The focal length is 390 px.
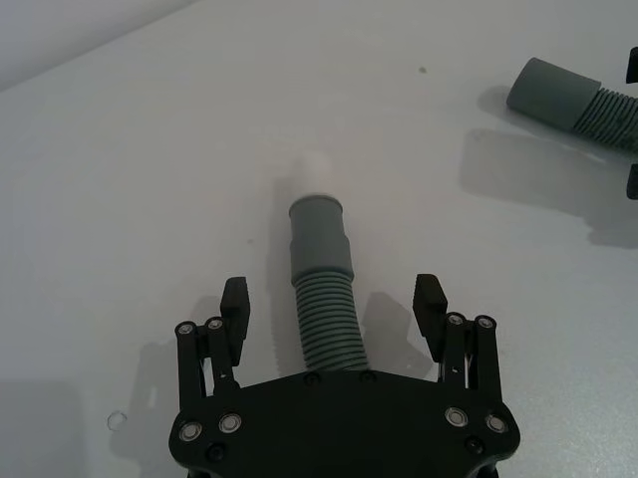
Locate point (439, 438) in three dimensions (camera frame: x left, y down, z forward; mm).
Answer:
(-29, 48, 93)

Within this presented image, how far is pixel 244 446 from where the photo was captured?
0.093 metres

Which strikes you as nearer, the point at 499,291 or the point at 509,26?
the point at 499,291

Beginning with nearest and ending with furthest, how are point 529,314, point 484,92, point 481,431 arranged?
point 481,431
point 529,314
point 484,92

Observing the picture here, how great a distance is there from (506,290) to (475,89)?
143 millimetres

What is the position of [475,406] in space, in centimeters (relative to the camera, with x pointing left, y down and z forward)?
(-4.1, 4.3, 10.1)

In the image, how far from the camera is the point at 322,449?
0.301 ft

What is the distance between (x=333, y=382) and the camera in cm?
10.8

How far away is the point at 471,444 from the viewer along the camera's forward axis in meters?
0.093

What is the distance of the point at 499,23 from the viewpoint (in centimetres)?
29.6

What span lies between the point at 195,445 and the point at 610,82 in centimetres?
33.7

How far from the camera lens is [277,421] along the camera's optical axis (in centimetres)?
9.9

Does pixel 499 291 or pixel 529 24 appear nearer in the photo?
pixel 499 291

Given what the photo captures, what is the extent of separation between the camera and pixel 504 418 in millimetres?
98

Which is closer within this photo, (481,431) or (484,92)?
(481,431)

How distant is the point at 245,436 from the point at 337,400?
0.082 feet

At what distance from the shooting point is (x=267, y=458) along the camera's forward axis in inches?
3.56

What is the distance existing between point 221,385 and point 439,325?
0.080 metres

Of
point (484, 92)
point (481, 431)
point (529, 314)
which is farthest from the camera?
point (484, 92)

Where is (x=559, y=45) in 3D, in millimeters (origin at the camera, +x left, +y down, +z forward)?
(-180, -146, 290)

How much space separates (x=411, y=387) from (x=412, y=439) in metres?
0.015

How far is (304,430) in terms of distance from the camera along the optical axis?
9.6 centimetres

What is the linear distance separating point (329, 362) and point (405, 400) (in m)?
0.046
